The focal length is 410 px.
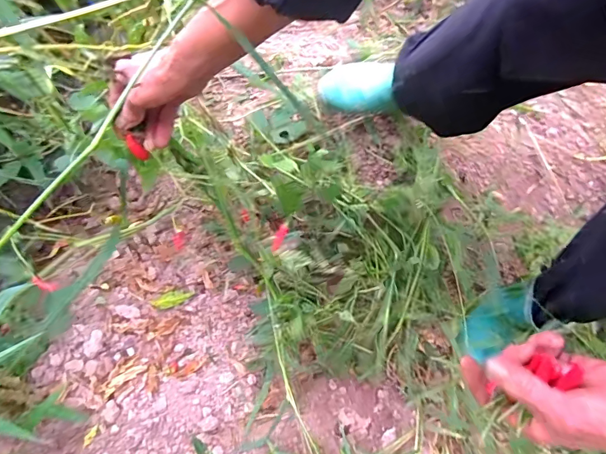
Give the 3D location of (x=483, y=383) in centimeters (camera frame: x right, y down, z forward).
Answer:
(15.3, 13.3, 34.9)

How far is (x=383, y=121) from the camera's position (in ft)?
2.807

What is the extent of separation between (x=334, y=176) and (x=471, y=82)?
0.377 m

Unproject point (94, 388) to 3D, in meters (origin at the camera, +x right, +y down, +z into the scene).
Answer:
(-0.345, 0.266, 0.694)

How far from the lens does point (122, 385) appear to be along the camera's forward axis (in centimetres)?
69.4

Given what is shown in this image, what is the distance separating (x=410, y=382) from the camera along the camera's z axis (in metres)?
0.718

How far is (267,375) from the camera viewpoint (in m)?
0.708

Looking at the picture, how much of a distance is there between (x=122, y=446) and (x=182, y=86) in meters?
0.568

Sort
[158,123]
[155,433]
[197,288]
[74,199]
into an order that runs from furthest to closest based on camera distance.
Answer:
1. [74,199]
2. [197,288]
3. [155,433]
4. [158,123]

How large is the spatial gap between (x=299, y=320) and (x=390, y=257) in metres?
0.227

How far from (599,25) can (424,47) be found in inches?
5.62

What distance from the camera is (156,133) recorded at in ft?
1.553

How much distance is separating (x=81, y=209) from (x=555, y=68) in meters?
0.969

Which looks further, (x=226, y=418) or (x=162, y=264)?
(x=162, y=264)

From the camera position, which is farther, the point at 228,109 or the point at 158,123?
the point at 228,109

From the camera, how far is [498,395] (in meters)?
0.337

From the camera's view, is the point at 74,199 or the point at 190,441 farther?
the point at 74,199

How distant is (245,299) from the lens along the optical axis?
33.05 inches

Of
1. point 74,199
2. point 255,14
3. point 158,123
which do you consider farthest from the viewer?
point 74,199

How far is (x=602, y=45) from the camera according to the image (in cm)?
31.3

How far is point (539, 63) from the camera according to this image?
0.341m

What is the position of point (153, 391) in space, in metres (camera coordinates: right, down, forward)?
(-0.245, 0.269, 0.684)

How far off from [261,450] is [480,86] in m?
0.611
